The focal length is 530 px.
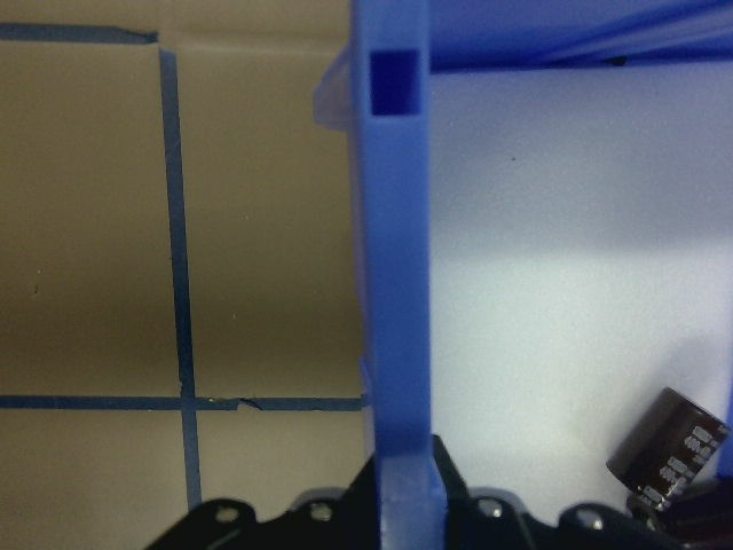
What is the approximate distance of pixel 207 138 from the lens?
337mm

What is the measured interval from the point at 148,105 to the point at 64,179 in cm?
7.3

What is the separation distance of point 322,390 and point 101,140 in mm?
221

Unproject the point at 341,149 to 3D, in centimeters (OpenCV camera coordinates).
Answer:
(-1.9, -8.1, 34.2)

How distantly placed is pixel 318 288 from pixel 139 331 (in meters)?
0.127

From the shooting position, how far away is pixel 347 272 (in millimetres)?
361

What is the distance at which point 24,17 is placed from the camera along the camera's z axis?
31.8cm

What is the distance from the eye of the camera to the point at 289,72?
0.331 meters

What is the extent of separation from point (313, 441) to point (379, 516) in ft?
0.932

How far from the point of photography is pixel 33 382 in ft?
1.213

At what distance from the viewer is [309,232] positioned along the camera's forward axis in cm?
35.3

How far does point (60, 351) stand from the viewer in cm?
36.5

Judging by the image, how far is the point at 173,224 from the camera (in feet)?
1.144

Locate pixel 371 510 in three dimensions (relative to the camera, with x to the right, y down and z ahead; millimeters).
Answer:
(0, 52, 116)

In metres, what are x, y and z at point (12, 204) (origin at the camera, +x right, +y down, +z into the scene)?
(-0.233, -0.045, 0.342)

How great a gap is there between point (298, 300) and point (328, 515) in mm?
258

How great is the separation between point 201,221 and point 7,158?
4.98 inches

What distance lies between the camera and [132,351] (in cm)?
36.7
